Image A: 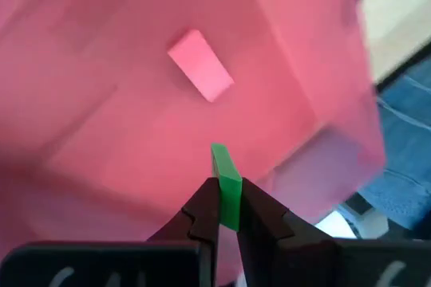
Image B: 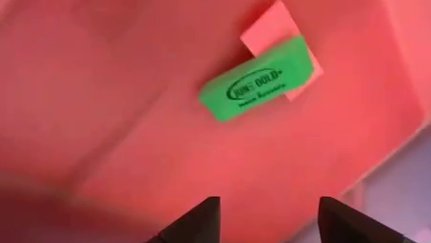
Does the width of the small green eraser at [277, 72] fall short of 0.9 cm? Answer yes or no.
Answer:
no
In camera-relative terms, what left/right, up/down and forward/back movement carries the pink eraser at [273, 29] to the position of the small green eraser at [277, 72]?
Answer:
0.2 cm right, 1.6 cm down and 0.6 cm forward
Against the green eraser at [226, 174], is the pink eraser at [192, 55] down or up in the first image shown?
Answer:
up
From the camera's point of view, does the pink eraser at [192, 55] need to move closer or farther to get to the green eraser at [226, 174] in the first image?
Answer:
closer
